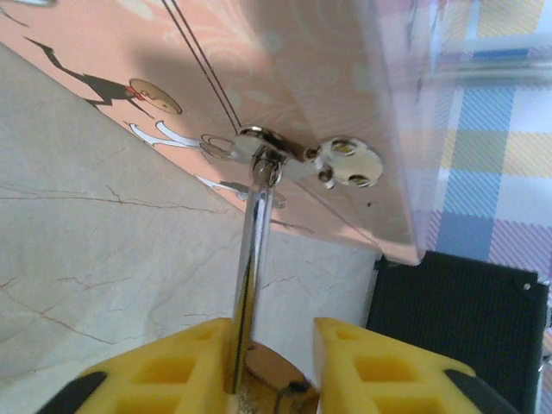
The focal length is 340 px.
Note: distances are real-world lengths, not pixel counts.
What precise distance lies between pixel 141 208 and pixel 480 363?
0.467 metres

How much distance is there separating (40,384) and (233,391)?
6.3cm

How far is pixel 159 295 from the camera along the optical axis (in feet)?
0.443

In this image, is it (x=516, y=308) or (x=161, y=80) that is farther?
(x=516, y=308)

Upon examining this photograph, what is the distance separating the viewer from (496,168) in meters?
0.637

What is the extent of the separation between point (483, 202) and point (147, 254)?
0.674 m

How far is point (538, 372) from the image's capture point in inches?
15.47

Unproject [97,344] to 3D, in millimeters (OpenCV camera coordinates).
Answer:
(-59, 46, 114)

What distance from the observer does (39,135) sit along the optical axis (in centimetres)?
8.8

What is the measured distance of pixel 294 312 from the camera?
0.266m

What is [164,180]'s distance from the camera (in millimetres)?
128

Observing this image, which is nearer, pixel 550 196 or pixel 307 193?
pixel 307 193

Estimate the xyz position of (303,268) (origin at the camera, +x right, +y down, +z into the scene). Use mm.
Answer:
(25, 47, 265)

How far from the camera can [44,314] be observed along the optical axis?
96 millimetres

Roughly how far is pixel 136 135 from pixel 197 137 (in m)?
0.031

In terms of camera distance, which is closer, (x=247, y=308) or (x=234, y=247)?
(x=247, y=308)

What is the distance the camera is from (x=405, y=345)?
0.072m

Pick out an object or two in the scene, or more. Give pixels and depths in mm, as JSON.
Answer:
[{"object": "pink tin", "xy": [328, 78], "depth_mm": 52}, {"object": "padlock", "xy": [245, 293], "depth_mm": 77}]
